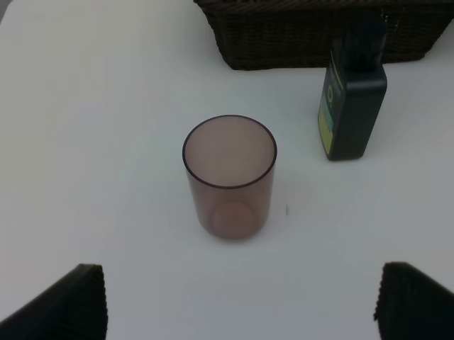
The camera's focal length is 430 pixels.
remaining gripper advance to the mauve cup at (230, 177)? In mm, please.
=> The mauve cup at (230, 177) is 247 mm ahead.
